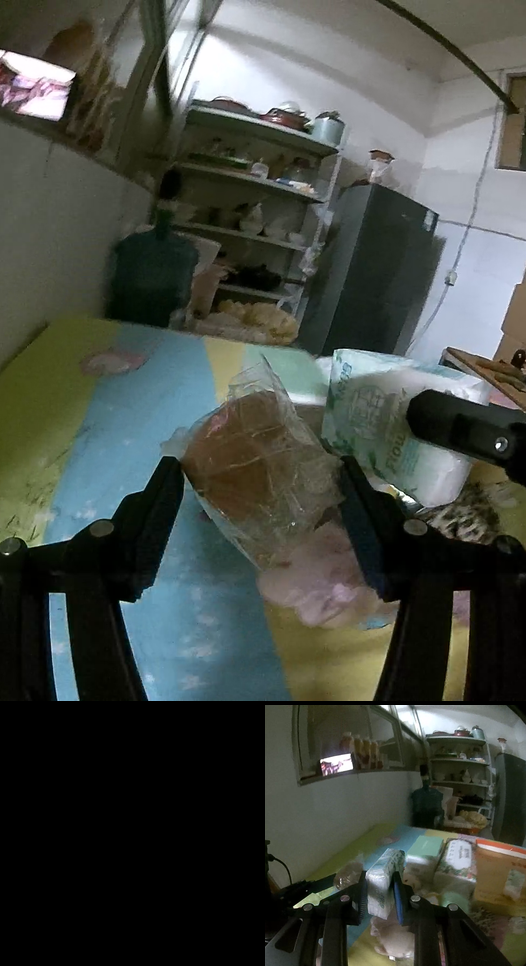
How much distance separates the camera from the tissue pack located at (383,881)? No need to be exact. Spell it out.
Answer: Ten centimetres.
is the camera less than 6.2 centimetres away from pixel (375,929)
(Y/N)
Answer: N.
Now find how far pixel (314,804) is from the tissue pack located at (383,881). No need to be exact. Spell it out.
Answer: Thirty-four centimetres.
